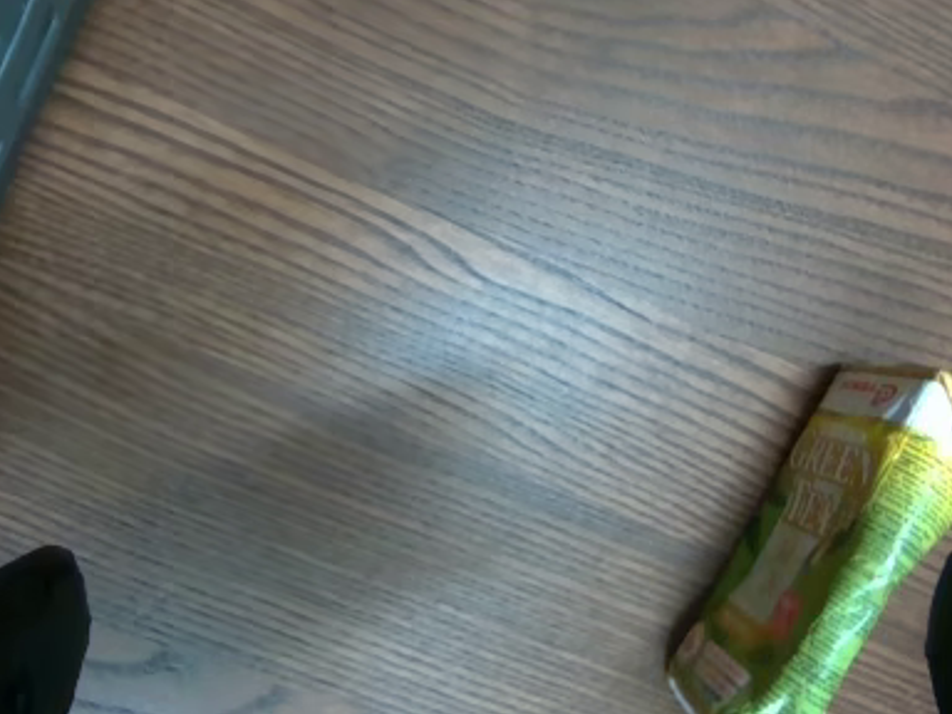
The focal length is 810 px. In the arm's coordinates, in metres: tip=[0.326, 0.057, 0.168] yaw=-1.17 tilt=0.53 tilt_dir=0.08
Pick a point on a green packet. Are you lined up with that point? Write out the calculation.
Green packet: at (906, 445)
Spot straight below the gripper: (394, 433)
Gap right in the image ≈ 0.150 m
Gap up in the image ≈ 0.001 m
Image right, in the arm's axes = (cos(yaw), sin(yaw)) = (cos(-1.17), sin(-1.17)) = (0.390, -0.921)
Image up, in the arm's axes = (-sin(yaw), cos(yaw)) = (0.921, 0.390)
Move = gap right × image right + gap up × image up = 0.150 × (0.390, -0.921) + 0.001 × (0.921, 0.390) = (0.059, -0.138) m
Goal = tip + move = (0.326, 0.057) + (0.059, -0.138) = (0.385, -0.081) m
Distance to move = √(0.059² + (-0.138)²) = 0.150 m
Lined up (within 0.02 m)? 0.150 ≥ 0.02, so no
